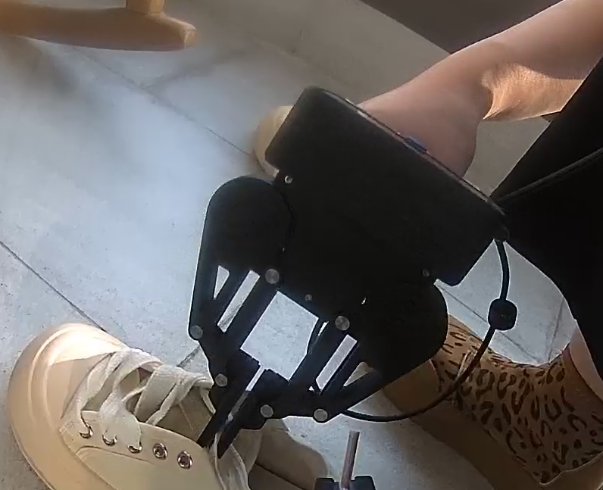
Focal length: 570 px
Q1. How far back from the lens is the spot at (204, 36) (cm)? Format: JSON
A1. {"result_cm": 87}

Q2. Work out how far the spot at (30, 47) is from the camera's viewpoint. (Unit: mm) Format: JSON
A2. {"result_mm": 695}

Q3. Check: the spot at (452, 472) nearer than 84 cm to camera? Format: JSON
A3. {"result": true}

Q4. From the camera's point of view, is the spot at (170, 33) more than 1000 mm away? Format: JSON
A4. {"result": false}

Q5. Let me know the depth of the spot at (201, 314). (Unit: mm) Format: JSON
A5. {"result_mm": 273}

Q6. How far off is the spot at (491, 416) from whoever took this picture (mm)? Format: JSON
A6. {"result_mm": 424}

